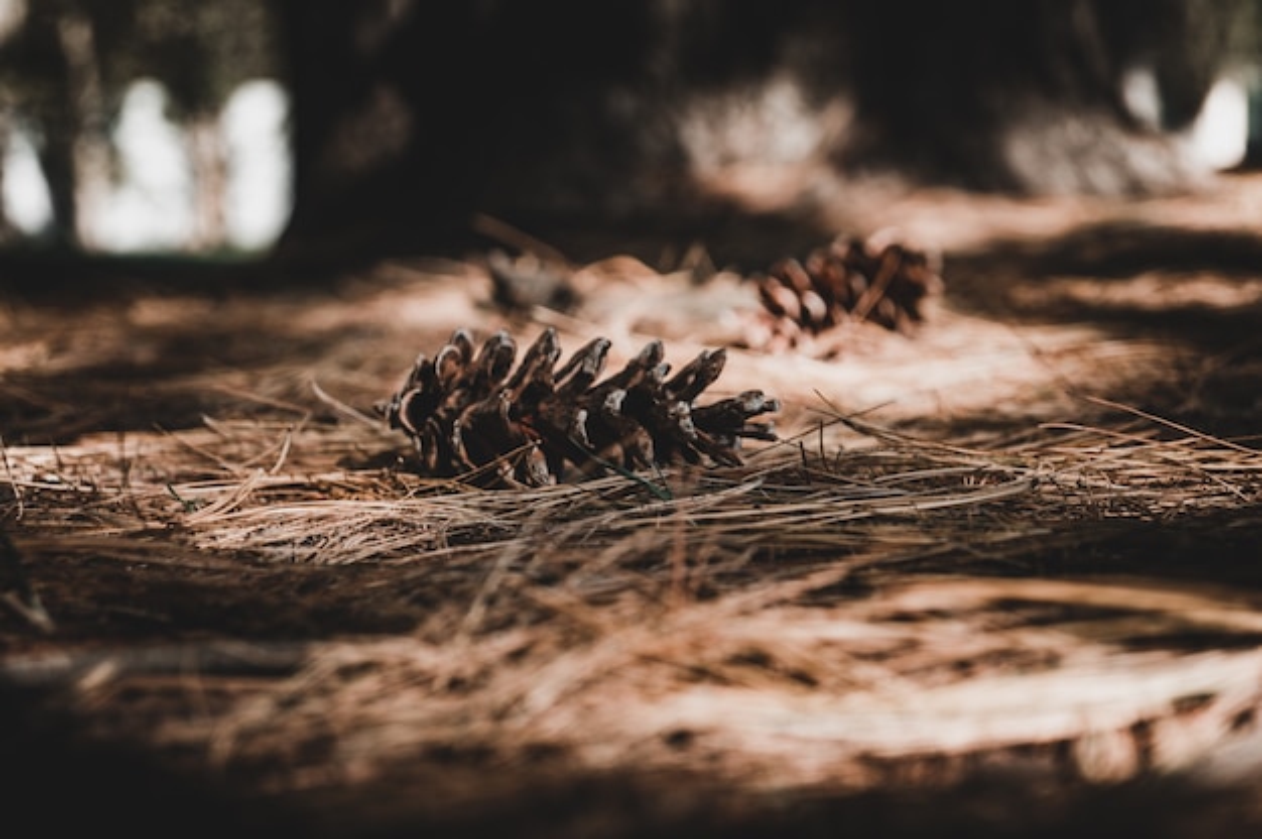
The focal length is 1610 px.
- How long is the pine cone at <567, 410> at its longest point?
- 0.100 meters
